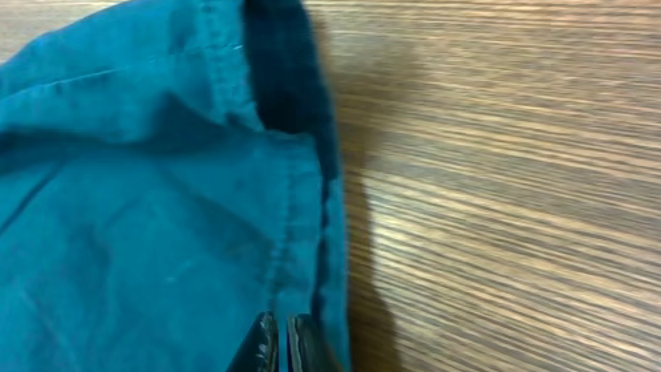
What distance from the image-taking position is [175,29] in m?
0.131

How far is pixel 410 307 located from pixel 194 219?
8.1 cm

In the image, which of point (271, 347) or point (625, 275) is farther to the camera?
point (625, 275)

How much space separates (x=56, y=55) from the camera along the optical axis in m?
0.156

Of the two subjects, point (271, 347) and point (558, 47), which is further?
point (558, 47)

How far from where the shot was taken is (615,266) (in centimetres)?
11.2

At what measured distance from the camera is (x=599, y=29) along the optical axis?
0.126 m

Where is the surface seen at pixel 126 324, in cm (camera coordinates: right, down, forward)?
(-7.6, 5.2, 15.4)

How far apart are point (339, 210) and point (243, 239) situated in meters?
0.036

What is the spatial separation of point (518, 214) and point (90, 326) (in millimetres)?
155

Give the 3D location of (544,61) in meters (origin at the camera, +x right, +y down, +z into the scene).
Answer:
(0.062, -0.036, 0.129)

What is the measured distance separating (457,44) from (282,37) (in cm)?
5.6

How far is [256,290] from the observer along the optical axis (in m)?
0.140

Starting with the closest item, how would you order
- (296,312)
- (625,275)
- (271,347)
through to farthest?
(271,347) < (625,275) < (296,312)

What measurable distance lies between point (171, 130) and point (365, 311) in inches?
3.60

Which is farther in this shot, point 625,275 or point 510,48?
point 510,48

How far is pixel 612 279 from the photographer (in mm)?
111

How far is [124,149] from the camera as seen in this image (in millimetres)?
169

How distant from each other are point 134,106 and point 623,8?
15.3 cm

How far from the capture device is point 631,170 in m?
0.115

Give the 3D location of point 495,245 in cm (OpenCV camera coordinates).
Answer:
(4.5, 1.6, 12.2)

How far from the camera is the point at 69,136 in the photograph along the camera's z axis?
0.169 metres

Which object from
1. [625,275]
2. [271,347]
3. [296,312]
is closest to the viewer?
[271,347]
